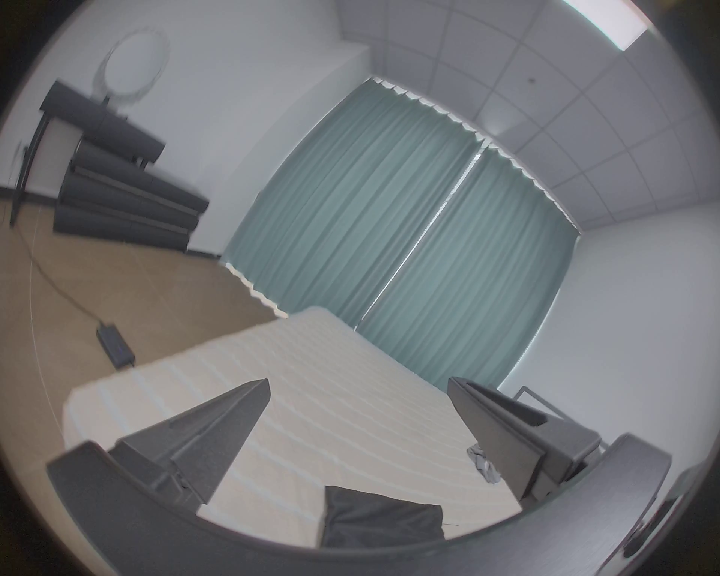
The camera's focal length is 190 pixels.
the spot at pixel <459, 185> distance to camera (m) ... 1.69
straight-line distance the spot at pixel <373, 449> to the spot at pixel <330, 217> (m) ... 1.79
the spot at pixel <273, 294> z-depth (m) ... 1.87
the spot at pixel <238, 315> ↔ the spot at pixel <292, 371> distance (m) ... 1.10
